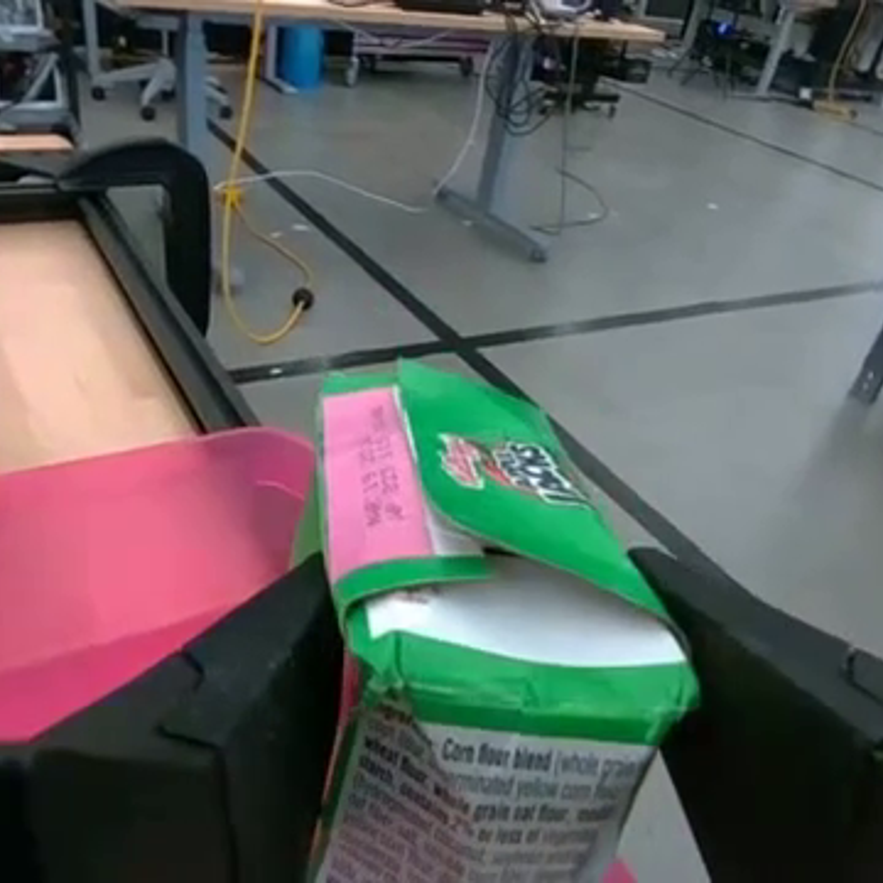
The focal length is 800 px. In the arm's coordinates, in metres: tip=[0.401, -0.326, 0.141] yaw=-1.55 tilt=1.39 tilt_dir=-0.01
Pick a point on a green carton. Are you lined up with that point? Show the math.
Green carton: at (477, 589)
Going straight down, the gripper lands at: (481, 582)
Gap right in the picture ≈ -0.005 m
Gap up in the picture ≈ -0.019 m
Picture right, in the arm's axes = (cos(yaw), sin(yaw)) = (cos(-1.55), sin(-1.55)) = (0.021, -1.000)
Picture up, in the arm's axes = (-sin(yaw), cos(yaw)) = (1.000, 0.021)
Move = gap right × picture right + gap up × picture up = -0.005 × (0.021, -1.000) + (-0.019) × (1.000, 0.021) = (-0.019, 0.005) m
Target = tip + move = (0.401, -0.326) + (-0.019, 0.005) = (0.382, -0.321) m
Length of the move = √((-0.019)² + 0.005²) = 0.01965 m
Lined up (within 0.02 m)? 0.01965 < 0.02, so yes
